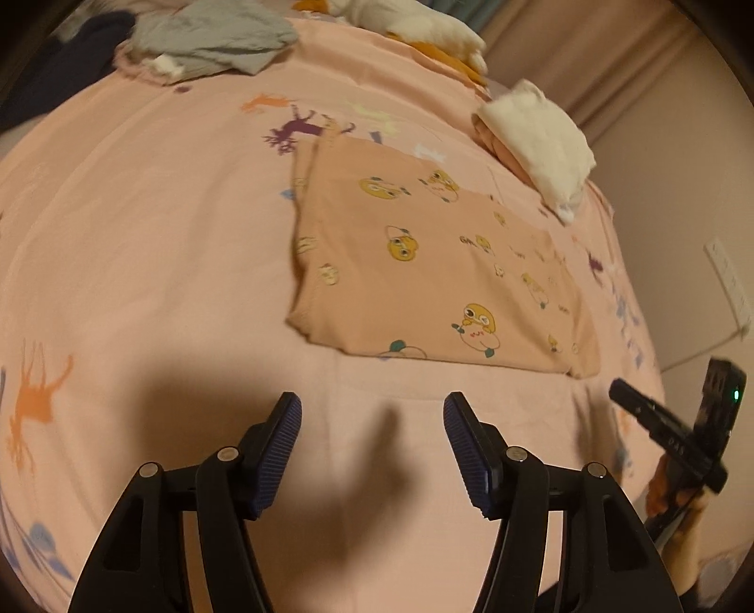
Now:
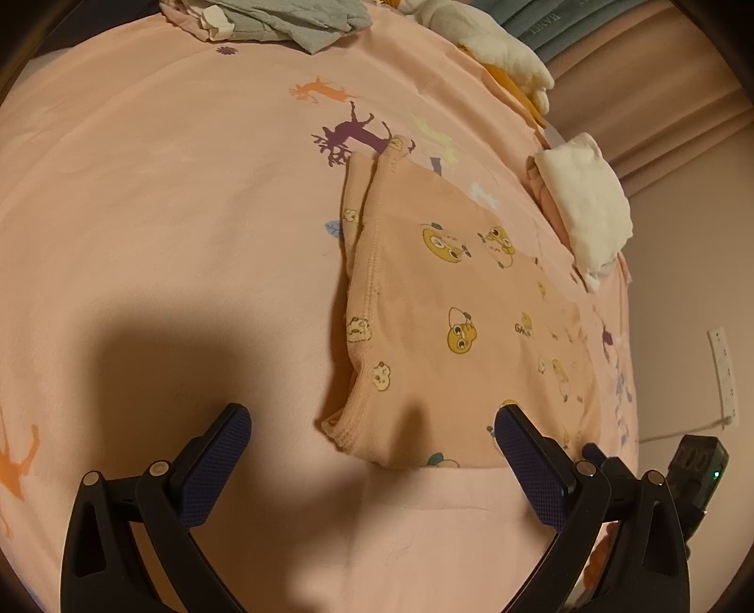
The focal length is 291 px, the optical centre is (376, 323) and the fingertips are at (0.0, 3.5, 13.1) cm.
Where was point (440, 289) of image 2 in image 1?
[376, 216]
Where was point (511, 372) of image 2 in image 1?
[467, 280]
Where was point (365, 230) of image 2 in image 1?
[309, 187]
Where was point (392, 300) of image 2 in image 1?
[333, 225]
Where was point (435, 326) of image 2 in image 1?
[374, 240]
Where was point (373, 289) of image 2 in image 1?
[316, 219]
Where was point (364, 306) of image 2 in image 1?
[310, 230]
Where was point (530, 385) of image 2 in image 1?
[493, 290]
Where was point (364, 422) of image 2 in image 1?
[316, 305]
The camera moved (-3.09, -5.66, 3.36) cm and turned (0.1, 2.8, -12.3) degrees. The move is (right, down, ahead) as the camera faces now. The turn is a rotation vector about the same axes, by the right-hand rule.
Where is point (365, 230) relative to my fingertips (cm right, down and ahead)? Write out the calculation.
In image 1: (309, 187)
Lens distortion: too large to triangulate
Estimated depth ~ 16.1 cm
Right of the camera ~ -0.6 cm
Down from the camera ~ -5.3 cm
From the fingertips = (right, down, depth) - fingertips = (-0.6, -5.3, 16.1) - (0.0, 3.5, 13.1) = (-0.6, -8.8, 3.0) cm
Between the fingers? no
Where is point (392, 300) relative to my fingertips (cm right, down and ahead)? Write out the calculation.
In image 1: (333, 225)
Lens distortion: small
Corrected for the turn = (333, 225) rotated by (-0.1, -2.8, 12.3) degrees = (341, 216)
Disparity in y = 216 - 300 = -84 px
Pixels from centre = 216 - 323 = -107 px
Depth = (focal length * move down - pixels from centre * move ahead) / disparity = (291 * (-5.66) - (-107) * 3.36) / (-84) = (-1647.06 - (-359.52)) / (-84) = -1287.54 / (-84) = 15.3 cm
Right of the camera = (x - centre x) * depth / focal length = (392 - 376) * 15.3 / 291 = 0.8 cm
Down from the camera = (y - centre y) * depth / focal length = (300 - 323) * 15.3 / 291 = -1.2 cm
From the fingertips = (right, down, depth) - fingertips = (0.8, -1.2, 15.3) - (0.0, 3.5, 13.1) = (0.8, -4.7, 2.2) cm
Between the fingers? no
